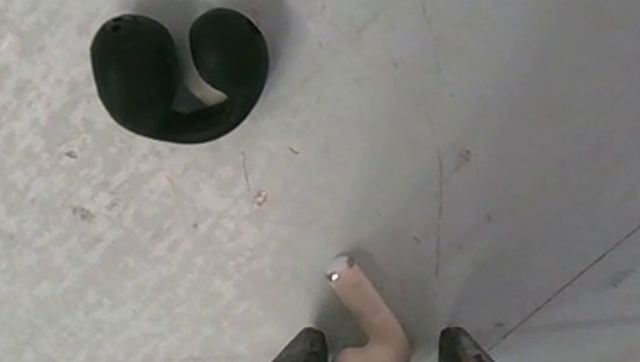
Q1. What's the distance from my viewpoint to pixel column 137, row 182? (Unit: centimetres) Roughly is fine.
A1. ~14 centimetres

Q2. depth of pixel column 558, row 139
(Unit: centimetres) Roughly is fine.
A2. ~13 centimetres

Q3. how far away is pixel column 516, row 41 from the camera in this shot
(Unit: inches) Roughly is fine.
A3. ~5 inches

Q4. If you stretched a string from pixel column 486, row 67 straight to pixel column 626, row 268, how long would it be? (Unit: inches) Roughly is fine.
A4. ~2 inches

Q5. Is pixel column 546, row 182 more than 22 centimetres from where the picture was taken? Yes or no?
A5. No

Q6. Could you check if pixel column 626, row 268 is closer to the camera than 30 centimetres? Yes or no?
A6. Yes

